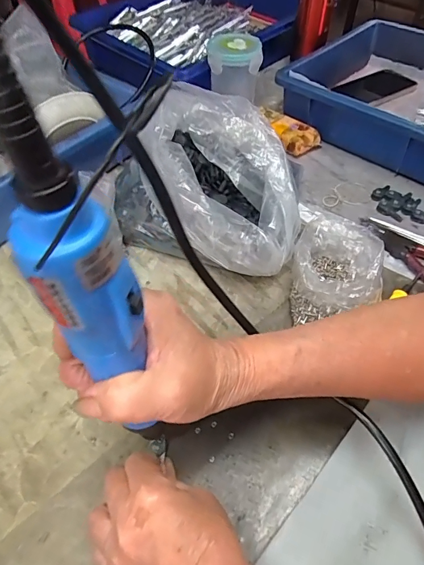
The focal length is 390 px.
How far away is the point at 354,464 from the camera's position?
295 millimetres

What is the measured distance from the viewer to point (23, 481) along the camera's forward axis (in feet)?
0.984

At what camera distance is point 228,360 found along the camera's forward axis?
22.8 cm

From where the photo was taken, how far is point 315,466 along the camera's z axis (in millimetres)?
304

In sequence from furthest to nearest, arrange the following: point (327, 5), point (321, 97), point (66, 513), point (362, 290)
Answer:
point (327, 5) → point (321, 97) → point (362, 290) → point (66, 513)

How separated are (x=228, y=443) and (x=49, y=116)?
37.9 centimetres

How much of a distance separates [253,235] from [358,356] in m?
0.171

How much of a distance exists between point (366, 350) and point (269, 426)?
0.383ft

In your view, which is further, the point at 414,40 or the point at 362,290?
the point at 414,40

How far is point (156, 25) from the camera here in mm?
669

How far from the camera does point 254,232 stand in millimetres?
380

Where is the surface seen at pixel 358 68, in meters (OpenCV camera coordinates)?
(0.264, -0.385, 0.708)

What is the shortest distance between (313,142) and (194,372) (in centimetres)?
45.6

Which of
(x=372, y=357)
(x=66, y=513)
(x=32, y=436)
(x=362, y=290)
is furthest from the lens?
(x=362, y=290)

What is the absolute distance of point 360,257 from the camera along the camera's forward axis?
1.278 feet

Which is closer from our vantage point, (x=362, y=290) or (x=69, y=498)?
(x=69, y=498)

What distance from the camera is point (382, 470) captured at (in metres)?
0.290

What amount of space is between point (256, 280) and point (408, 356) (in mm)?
195

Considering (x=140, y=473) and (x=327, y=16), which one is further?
(x=327, y=16)

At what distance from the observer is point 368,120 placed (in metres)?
0.497

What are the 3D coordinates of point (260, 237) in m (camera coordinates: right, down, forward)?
(0.047, -0.044, 0.382)

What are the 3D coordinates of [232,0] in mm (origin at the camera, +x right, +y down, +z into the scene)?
(46, -624, 870)

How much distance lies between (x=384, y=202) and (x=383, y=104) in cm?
23.8
